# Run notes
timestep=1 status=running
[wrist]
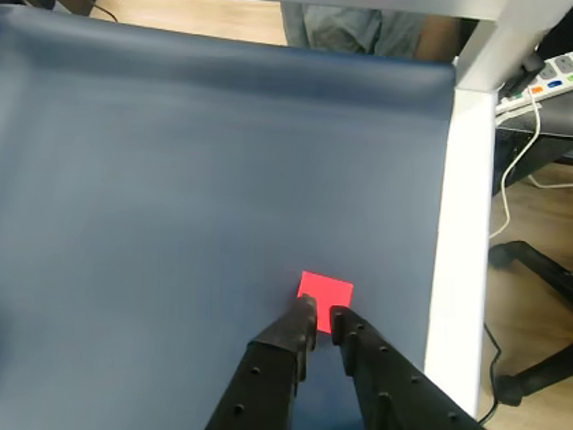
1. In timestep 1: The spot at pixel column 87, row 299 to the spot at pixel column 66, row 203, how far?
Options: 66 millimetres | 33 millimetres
66 millimetres
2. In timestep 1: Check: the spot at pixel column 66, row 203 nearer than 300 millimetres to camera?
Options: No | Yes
Yes
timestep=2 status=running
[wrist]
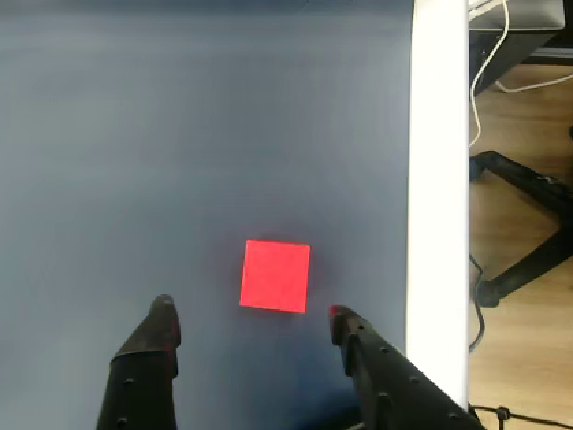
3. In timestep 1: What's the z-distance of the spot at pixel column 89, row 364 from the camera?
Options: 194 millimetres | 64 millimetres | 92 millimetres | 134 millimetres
194 millimetres
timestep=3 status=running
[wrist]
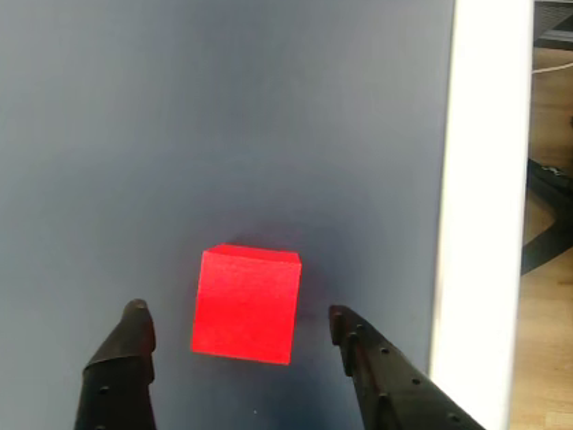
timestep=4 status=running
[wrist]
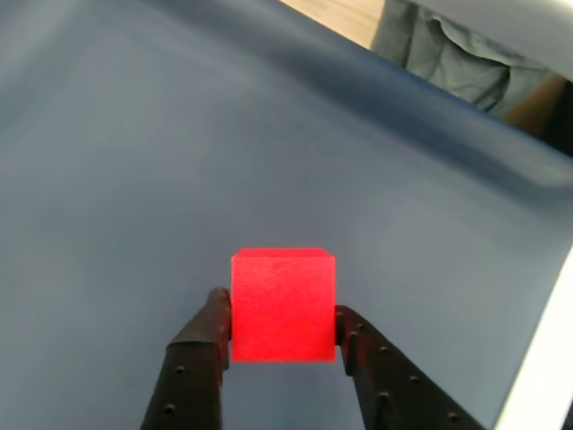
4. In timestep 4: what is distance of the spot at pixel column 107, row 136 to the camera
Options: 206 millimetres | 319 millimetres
206 millimetres
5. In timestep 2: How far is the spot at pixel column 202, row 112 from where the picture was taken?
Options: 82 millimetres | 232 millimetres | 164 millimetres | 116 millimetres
232 millimetres
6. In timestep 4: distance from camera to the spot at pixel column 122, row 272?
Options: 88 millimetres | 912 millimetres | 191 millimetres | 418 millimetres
191 millimetres
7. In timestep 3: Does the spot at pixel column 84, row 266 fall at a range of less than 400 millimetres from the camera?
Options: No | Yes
Yes
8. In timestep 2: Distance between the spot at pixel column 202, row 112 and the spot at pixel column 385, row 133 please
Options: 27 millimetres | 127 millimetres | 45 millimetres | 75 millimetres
127 millimetres
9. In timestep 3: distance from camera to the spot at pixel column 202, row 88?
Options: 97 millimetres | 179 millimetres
179 millimetres
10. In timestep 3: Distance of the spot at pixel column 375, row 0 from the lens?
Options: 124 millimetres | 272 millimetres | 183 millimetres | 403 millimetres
183 millimetres
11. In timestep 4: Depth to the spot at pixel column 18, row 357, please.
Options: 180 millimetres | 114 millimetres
180 millimetres
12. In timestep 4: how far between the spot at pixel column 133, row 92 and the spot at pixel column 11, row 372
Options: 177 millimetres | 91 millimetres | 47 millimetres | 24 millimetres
177 millimetres
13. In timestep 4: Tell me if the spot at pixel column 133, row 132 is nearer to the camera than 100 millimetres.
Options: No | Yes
No
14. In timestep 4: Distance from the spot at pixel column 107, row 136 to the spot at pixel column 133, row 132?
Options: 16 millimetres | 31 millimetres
16 millimetres
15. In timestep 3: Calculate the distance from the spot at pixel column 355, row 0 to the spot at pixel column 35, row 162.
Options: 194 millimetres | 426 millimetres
194 millimetres
